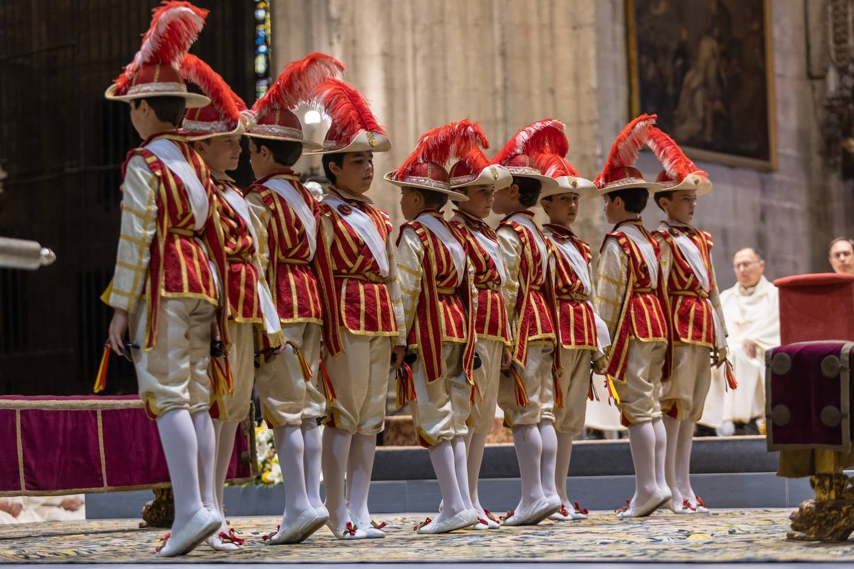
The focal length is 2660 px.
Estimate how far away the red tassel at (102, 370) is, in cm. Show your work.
Opposite edges: (109, 342), (95, 394)
Actual span ~ 19.1 cm
Apparent span = sqrt((109 - 95)**2 + (394 - 342)**2) = 54 px
Distance = focal length * actual span / apparent span = 2660 * 19.1 / 54 = 940.9 cm
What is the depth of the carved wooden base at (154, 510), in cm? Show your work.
Opposite edges: (158, 487), (158, 528)
Actual span ~ 21.3 cm
Apparent span = 528 - 487 = 41 px
Distance = focal length * actual span / apparent span = 2660 * 21.3 / 41 = 1381.9 cm
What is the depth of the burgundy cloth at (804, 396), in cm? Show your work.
Opposite edges: (809, 341), (809, 448)
Actual span ~ 38.5 cm
Apparent span = 448 - 341 = 107 px
Distance = focal length * actual span / apparent span = 2660 * 38.5 / 107 = 957.1 cm
